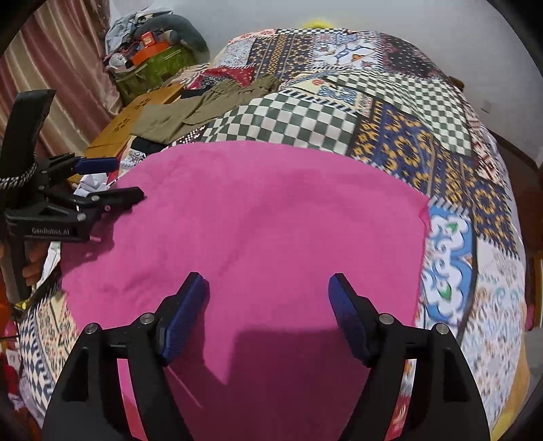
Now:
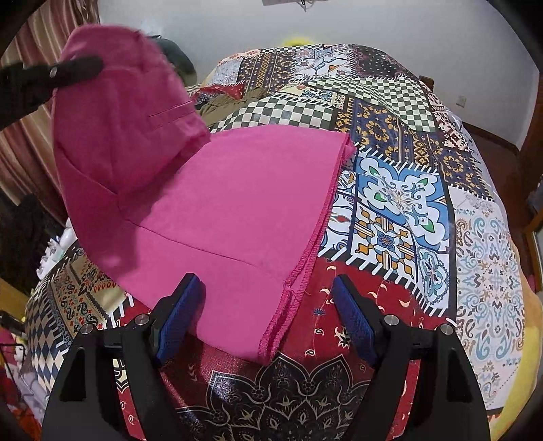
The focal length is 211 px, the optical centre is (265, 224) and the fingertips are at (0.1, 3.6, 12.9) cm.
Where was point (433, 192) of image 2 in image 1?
[461, 247]
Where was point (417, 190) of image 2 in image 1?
[443, 238]
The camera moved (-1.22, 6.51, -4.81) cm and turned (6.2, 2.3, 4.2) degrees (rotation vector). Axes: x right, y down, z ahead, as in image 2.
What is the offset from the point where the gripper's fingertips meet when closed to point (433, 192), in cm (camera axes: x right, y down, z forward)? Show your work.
In image 1: (461, 247)
Lens distortion: too large to triangulate
Depth ≈ 20.2 cm
Right of the camera ≈ 21.3 cm
Down from the camera ≈ -4.1 cm
Offset = (right, down, depth) − fingertips = (21.3, -4.1, 20.2) − (0.1, 3.6, 12.9) = (21.2, -7.7, 7.3) cm
Between the fingers? no
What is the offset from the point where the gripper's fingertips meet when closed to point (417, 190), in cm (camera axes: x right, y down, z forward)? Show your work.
In image 1: (443, 238)
Lens distortion: too large to triangulate
Depth ≈ 22.0 cm
Right of the camera ≈ 19.8 cm
Down from the camera ≈ -4.5 cm
Offset = (right, down, depth) − fingertips = (19.8, -4.5, 22.0) − (0.1, 3.6, 12.9) = (19.7, -8.1, 9.1) cm
Between the fingers? no
